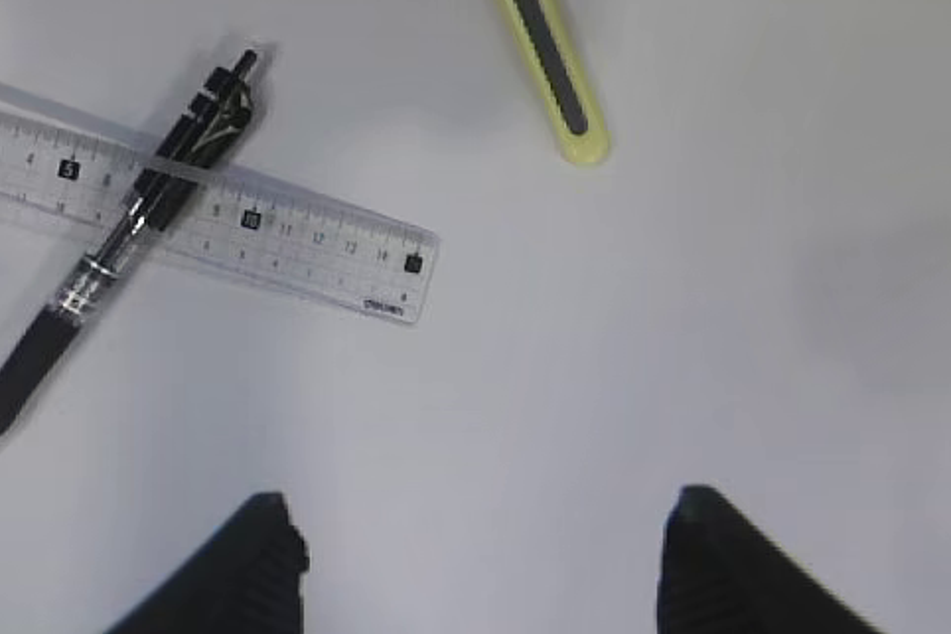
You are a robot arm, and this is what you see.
1. Tell me the sideways offset of the ruler @ [294, 241] relative to the end effector.
A) right 5.1 cm B) left 5.1 cm
B) left 5.1 cm
2. Along the direction of approach, how far does the ruler @ [294, 241] lie ahead of the tips?
A) 17.4 cm B) 8.2 cm C) 36.6 cm
A) 17.4 cm
